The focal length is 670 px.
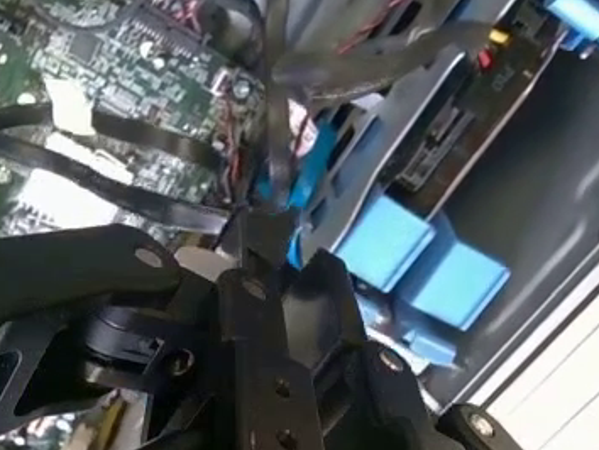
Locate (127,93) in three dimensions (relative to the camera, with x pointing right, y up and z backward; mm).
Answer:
(-82, 62, -320)

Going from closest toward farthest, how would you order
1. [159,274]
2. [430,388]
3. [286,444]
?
1. [286,444]
2. [159,274]
3. [430,388]

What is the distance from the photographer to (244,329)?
0.106 meters

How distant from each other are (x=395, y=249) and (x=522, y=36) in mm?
69

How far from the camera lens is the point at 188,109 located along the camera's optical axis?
0.325 meters

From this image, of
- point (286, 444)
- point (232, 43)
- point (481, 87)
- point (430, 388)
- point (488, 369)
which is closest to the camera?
point (286, 444)

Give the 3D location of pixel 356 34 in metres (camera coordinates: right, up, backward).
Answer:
(0.026, 0.088, -0.322)

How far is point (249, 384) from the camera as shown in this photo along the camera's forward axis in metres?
0.087

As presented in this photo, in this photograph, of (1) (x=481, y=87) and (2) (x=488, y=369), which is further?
(2) (x=488, y=369)

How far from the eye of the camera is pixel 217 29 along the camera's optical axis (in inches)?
12.43

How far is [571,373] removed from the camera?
1.425 feet

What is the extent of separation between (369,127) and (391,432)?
0.163 m

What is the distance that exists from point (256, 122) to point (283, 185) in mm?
93

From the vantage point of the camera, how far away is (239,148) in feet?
1.029

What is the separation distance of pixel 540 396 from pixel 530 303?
0.246 m

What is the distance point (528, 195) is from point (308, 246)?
0.296 feet

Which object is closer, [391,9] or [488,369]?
[488,369]

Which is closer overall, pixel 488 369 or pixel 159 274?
pixel 159 274

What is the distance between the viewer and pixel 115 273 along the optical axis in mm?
101

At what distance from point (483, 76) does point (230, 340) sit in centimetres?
12.1

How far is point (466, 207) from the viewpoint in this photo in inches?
11.64

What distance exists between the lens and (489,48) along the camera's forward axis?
187 mm

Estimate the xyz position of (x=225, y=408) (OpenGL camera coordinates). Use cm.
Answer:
(-1.0, -2.4, -8.5)
